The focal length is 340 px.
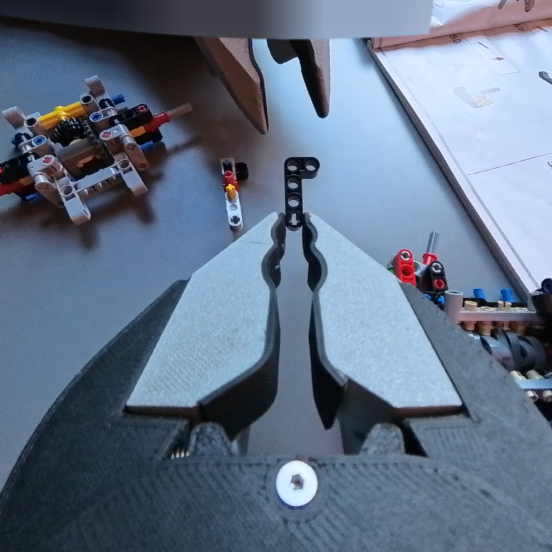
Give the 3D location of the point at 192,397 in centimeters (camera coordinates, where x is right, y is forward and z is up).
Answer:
(-1.6, 6.9, -2.3)

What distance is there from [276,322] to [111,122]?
17.6 cm

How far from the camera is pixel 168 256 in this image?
0.631 ft

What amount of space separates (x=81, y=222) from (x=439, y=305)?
18.6 centimetres

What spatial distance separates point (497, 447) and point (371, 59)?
27.8cm

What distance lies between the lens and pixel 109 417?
6.7cm

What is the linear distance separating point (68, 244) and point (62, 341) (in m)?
0.054

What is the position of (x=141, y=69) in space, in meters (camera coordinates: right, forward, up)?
(-0.098, 0.244, 0.152)

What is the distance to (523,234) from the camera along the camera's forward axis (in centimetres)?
19.2

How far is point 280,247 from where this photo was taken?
0.389 feet

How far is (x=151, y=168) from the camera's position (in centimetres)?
21.3

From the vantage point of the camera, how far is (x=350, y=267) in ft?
0.330

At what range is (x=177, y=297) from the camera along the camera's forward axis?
9.2 cm

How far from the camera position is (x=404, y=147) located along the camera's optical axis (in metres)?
0.220

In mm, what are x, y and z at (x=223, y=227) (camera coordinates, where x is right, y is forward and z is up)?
(-30, 198, 29)

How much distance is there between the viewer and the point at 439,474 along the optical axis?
52 millimetres

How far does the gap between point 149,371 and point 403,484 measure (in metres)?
0.051
